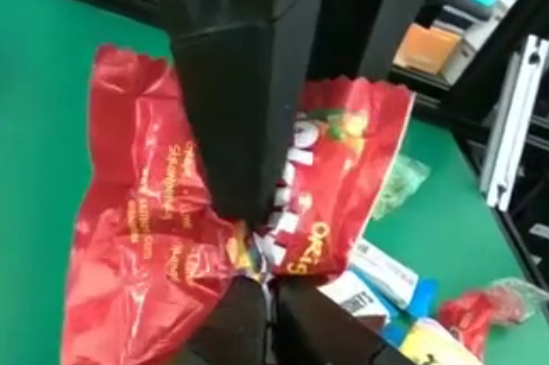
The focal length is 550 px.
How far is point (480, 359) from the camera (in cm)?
29.3
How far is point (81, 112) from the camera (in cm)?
35.6
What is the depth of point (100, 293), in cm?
12.1
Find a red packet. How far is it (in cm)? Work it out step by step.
Pixel: (353, 112)
Opposite edges: (286, 165), (379, 191)
Span in the image = √((379 − 286)² + (191 − 165)²) = 97 px
Actual span ≈ 1.9 cm
Depth = focal length × actual span / span in the image = 550 × 1.9 / 97 = 10.8 cm
